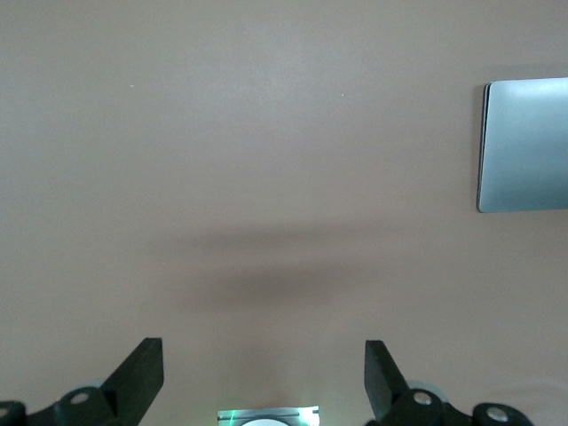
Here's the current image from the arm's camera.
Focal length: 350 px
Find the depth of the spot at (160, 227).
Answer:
Approximately 576 mm
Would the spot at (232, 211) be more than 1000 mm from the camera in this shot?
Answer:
No
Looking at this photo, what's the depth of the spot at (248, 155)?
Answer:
Approximately 555 mm
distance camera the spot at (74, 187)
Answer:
Approximately 559 mm
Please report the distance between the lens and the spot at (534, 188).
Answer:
Approximately 571 mm
